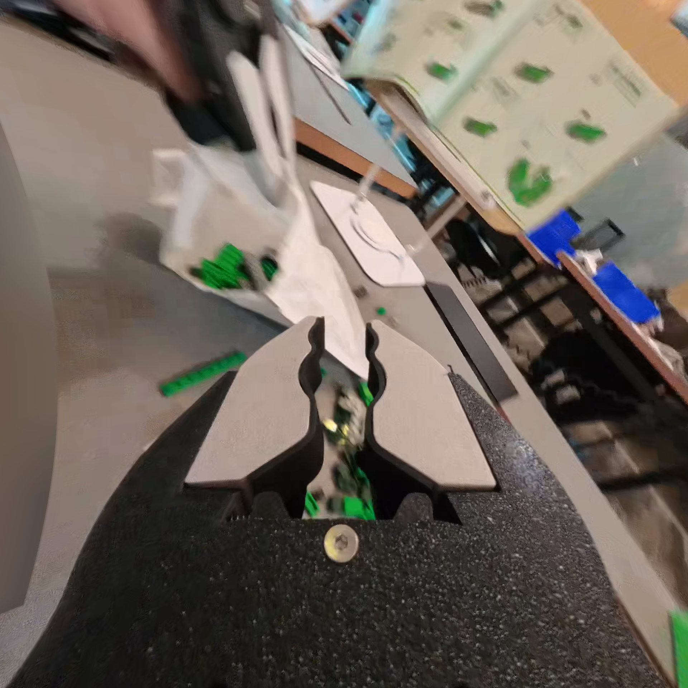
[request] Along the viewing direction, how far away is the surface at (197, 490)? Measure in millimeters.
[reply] approximately 61 mm
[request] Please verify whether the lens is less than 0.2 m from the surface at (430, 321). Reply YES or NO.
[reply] NO
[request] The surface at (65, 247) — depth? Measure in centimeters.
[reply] approximately 20.5 cm
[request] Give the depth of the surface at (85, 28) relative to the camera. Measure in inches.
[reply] approximately 6.1 in
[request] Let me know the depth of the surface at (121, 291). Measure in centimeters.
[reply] approximately 21.1 cm
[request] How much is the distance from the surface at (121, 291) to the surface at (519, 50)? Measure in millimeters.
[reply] approximately 496 mm
